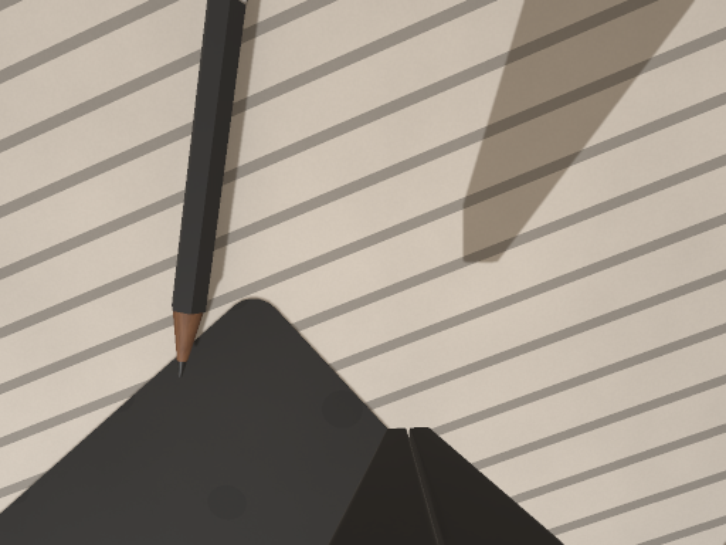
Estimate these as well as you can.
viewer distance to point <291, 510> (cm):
13
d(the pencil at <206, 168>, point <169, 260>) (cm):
3
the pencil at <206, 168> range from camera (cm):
10
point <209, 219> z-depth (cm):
11
